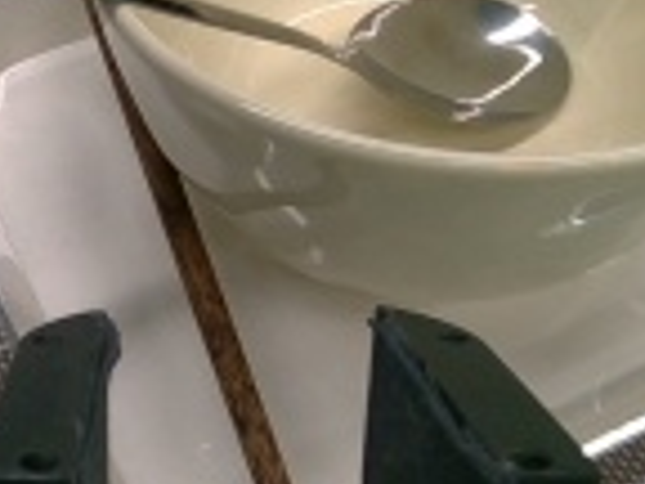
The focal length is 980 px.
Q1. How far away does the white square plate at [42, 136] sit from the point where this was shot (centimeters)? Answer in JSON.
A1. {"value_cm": 21.2}

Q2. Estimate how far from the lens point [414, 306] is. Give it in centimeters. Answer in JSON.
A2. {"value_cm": 19.3}

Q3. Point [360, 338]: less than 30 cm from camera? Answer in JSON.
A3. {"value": true}

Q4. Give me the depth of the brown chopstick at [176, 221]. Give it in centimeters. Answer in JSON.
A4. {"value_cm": 17.2}

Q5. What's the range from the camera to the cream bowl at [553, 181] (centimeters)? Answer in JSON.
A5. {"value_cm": 12.9}

